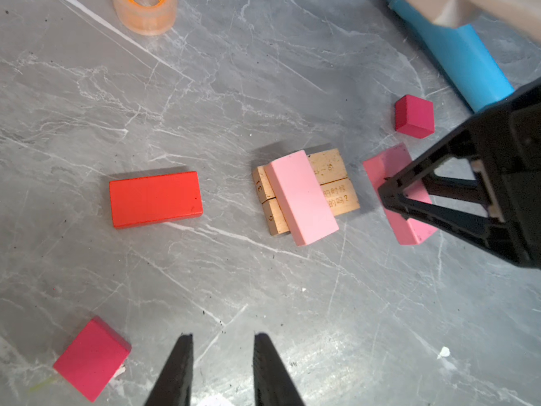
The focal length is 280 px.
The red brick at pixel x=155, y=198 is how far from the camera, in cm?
Roughly 17.9 cm.

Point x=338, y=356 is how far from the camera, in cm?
Roughly 22.1 cm.

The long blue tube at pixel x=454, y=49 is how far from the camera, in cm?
Roughly 30.5 cm.

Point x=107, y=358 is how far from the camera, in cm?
Roughly 15.1 cm.

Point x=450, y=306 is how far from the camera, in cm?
Roughly 26.7 cm.

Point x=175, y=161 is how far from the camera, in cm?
Roughly 20.4 cm.

